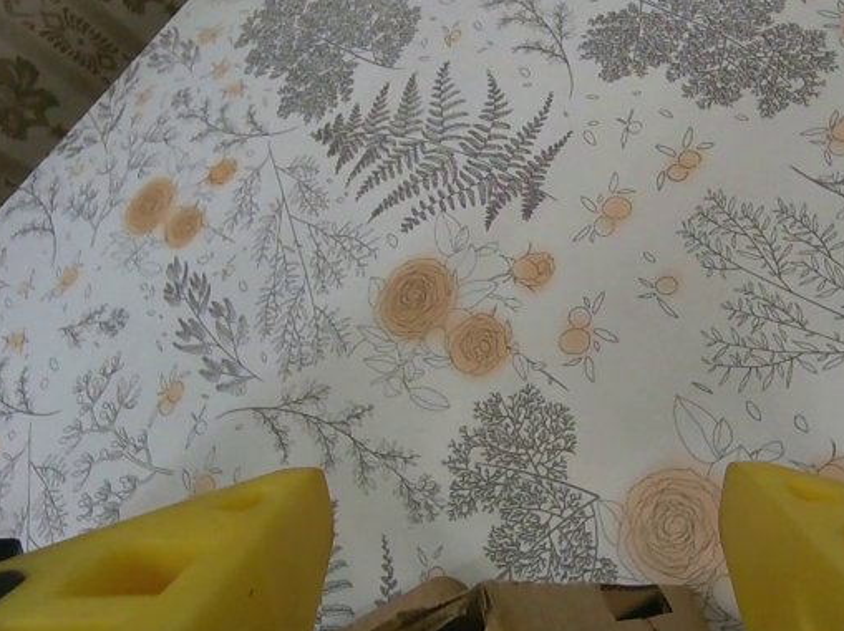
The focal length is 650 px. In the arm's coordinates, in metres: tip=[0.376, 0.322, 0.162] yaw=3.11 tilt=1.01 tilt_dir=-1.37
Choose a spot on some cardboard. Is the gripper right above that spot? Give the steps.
Cardboard: pixel (664, 618)
Where the gripper would land: (681, 564)
Error right in the picture ≈ -0.005 m
Error up in the picture ≈ -0.016 m
Picture right, in the arm's axes = (cos(yaw), sin(yaw)) = (cos(3.11), sin(3.11)) = (-1.000, 0.032)
Picture up, in the arm's axes = (-sin(yaw), cos(yaw)) = (-0.032, -1.000)
Move = error right × picture right + error up × picture up = -0.005 × (-1.000, 0.032) + (-0.016) × (-0.032, -1.000) = (0.006, 0.016) m
New position = tip + move = (0.376, 0.322) + (0.006, 0.016) = (0.382, 0.338) m
Length of the move = √(0.006² + 0.016²) = 0.017 m
Lined up (within 0.02 m)? 0.017 < 0.02, so yes
